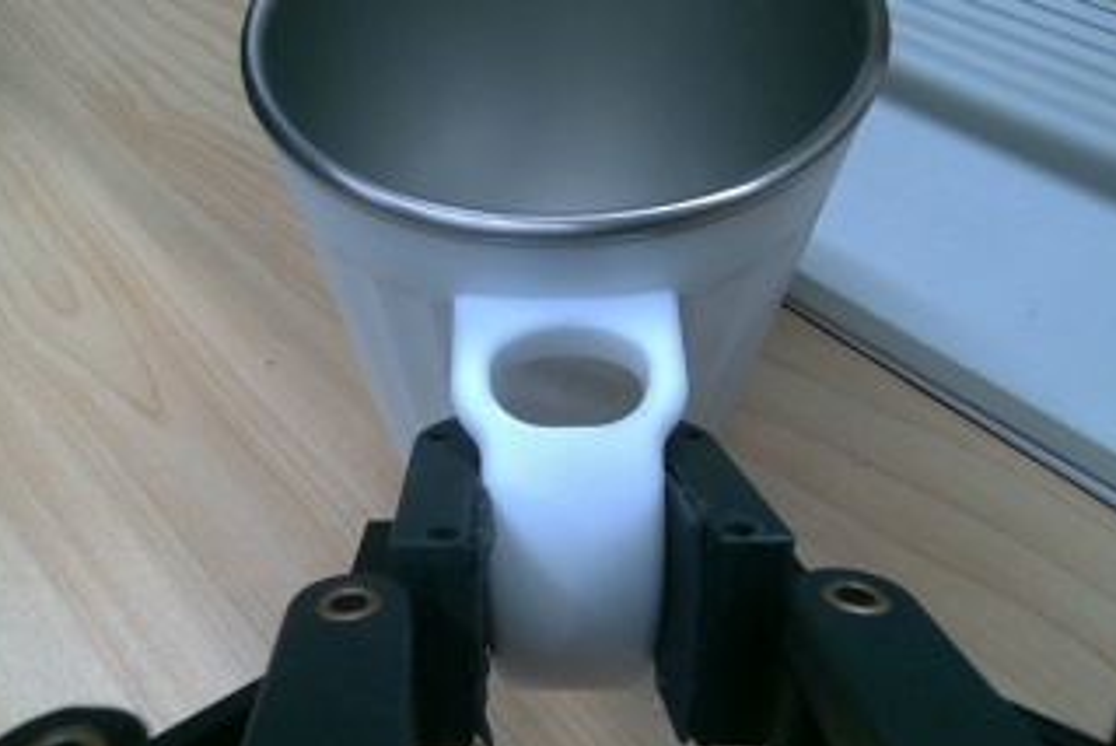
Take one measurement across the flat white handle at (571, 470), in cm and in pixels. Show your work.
True span ≈ 4.4 cm
Edge pixels: (568, 300), (575, 686)
Span in the image = √((575 − 568)² + (686 − 300)²) = 386 px
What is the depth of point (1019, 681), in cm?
15.3
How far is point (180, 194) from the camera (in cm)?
23.5
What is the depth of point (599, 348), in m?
0.092
